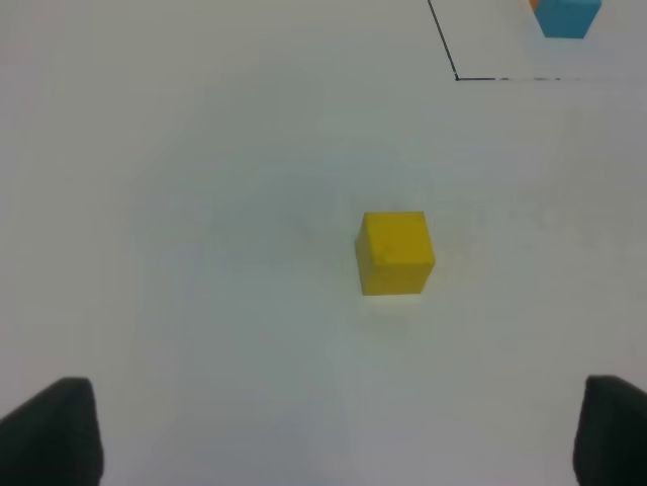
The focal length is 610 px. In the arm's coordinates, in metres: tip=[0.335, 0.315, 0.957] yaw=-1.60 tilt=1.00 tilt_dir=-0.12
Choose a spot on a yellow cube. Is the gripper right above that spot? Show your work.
Yellow cube: at (394, 254)
Spot straight below the gripper: below the image
Offset right in the image ≈ 0.063 m
Offset up in the image ≈ 0.160 m
Image right, in the arm's axes = (cos(yaw), sin(yaw)) = (cos(-1.60), sin(-1.60)) = (-0.029, -1.000)
Image up, in the arm's axes = (-sin(yaw), cos(yaw)) = (1.000, -0.029)
Move = offset right * image right + offset up * image up = 0.063 * (-0.029, -1.000) + 0.160 * (1.000, -0.029) = (0.158, -0.068) m
Target = tip + move = (0.335, 0.315) + (0.158, -0.068) = (0.493, 0.247) m
Distance to move = sqrt(0.158^2 + (-0.068)^2) = 0.172 m
Lined up (within 0.02 m)? 0.172 >= 0.02, so no
